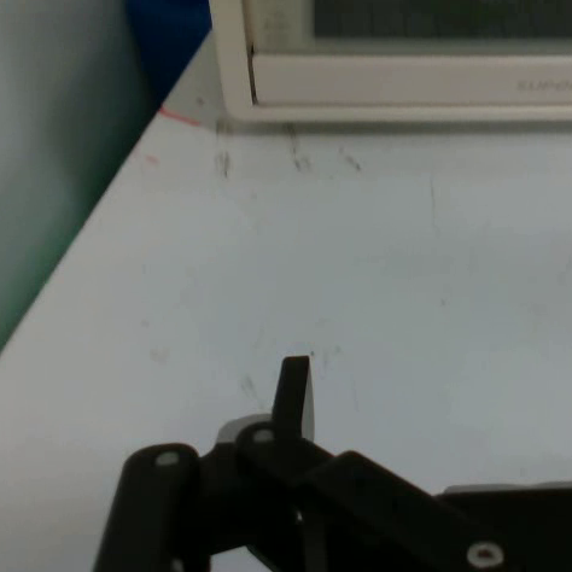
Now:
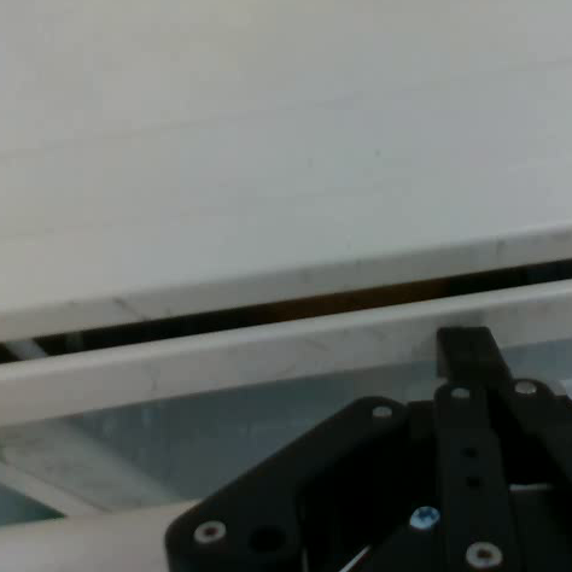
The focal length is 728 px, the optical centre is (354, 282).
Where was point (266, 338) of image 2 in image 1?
out of view
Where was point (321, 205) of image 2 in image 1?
out of view
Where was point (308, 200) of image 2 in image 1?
out of view
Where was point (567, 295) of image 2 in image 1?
out of view
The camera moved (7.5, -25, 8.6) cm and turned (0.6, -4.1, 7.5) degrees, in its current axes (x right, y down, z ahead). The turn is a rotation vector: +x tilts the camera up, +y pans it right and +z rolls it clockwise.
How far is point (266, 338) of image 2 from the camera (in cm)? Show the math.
Same point in image 1: out of view, so can't triangulate
Depth ≈ 19.5 cm
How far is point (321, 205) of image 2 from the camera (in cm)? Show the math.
Same point in image 1: out of view, so can't triangulate
Depth ≈ 19.7 cm
